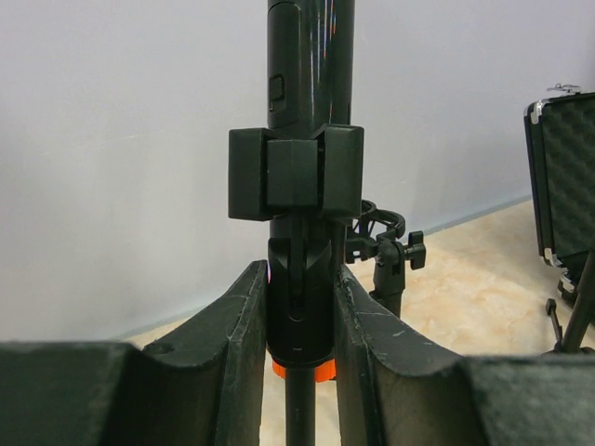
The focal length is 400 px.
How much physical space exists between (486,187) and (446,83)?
231 millimetres

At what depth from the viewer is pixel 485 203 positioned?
0.750 m

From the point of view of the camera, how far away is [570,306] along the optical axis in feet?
1.589

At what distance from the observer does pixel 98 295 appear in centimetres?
50.1

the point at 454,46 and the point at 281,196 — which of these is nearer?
the point at 281,196

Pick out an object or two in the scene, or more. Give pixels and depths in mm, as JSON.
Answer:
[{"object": "wall", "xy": [66, 167], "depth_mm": 431}]

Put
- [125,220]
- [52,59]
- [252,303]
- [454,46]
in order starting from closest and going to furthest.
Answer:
[252,303]
[52,59]
[125,220]
[454,46]

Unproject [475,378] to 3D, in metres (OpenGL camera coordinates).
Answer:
(0.015, -0.013, -0.033)

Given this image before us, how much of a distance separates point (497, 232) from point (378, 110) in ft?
0.937

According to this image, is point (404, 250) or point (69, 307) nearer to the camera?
point (404, 250)

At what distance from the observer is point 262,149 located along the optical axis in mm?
111

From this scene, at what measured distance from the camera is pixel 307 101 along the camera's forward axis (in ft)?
0.384

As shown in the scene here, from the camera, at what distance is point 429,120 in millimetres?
617

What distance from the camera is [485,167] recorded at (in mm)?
712

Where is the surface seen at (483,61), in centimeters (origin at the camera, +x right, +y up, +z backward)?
(28.8, 24.9, -61.5)

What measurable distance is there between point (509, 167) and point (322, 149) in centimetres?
74.1

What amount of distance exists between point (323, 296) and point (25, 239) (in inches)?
17.39

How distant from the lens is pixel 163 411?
0.149 ft
